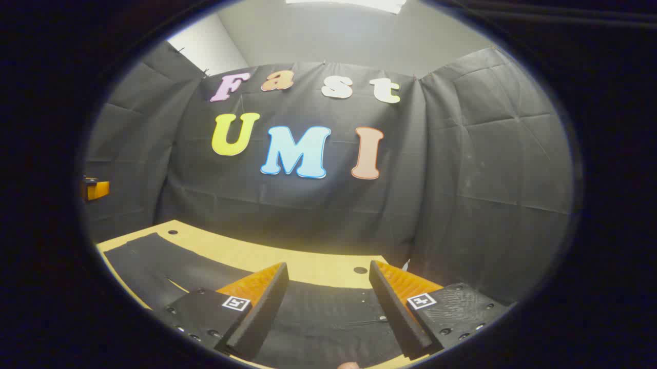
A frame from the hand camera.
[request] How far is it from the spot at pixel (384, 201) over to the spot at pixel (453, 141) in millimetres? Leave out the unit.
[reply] 539
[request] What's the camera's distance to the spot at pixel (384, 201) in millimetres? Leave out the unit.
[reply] 857
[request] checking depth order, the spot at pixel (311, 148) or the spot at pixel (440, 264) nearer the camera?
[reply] spot at pixel (440, 264)
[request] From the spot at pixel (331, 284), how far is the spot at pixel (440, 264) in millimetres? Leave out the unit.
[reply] 517
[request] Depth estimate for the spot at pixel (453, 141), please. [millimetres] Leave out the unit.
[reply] 617
